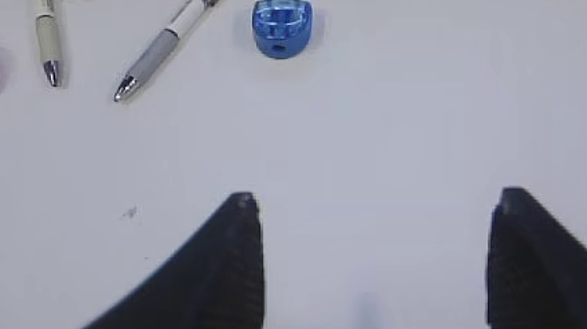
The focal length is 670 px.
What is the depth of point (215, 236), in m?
0.097
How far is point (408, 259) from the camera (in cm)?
34.3
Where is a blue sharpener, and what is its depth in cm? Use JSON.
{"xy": [283, 18], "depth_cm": 42.6}
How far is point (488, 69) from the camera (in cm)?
41.8
